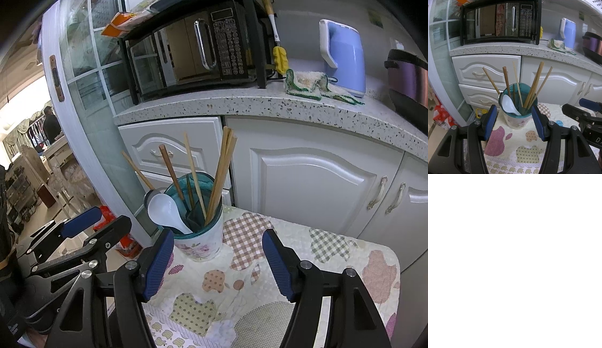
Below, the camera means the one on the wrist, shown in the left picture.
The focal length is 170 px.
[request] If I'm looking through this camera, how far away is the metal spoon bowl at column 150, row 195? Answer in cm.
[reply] ~26.0 centimeters
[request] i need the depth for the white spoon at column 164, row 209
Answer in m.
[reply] ~0.275 meters
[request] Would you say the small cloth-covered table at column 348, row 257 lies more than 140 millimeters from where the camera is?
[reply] yep
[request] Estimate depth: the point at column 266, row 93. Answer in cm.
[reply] ~28.9 centimeters
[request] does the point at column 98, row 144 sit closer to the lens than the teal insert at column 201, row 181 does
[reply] nope
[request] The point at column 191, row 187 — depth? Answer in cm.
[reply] ~31.8 centimeters
